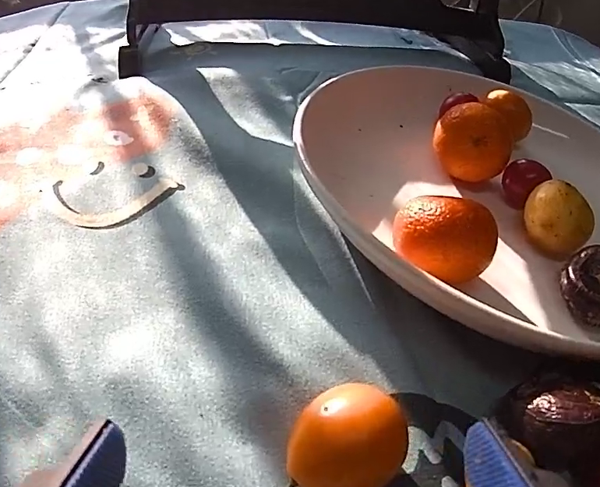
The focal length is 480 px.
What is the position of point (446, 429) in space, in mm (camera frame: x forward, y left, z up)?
(160, -54, -67)

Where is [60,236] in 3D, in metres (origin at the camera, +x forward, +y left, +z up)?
(0.211, 0.115, 0.006)

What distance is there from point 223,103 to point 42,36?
0.29 meters

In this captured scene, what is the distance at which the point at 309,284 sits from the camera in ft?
0.68

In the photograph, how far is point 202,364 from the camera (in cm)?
17.1

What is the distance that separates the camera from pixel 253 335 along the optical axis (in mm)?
183

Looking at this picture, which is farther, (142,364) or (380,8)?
(380,8)

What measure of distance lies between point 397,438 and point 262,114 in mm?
237

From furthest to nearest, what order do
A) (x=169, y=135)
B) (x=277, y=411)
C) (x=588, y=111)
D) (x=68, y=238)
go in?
1. (x=588, y=111)
2. (x=169, y=135)
3. (x=68, y=238)
4. (x=277, y=411)

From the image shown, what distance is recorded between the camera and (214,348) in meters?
0.18

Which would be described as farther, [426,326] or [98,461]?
[426,326]

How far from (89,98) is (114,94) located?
19mm

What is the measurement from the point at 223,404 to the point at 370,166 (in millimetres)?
164

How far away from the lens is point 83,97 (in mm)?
317

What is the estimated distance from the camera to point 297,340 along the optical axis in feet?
0.60

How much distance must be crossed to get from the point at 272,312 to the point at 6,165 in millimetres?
190

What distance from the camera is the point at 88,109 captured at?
303 mm

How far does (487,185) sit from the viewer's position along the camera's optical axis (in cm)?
27.2

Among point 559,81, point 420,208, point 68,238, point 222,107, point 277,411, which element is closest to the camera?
point 277,411

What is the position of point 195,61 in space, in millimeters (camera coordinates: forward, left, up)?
(374, 86, 153)

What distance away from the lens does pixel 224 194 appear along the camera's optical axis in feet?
0.81

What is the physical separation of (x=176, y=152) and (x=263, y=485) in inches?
7.78

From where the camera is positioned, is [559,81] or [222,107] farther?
[559,81]
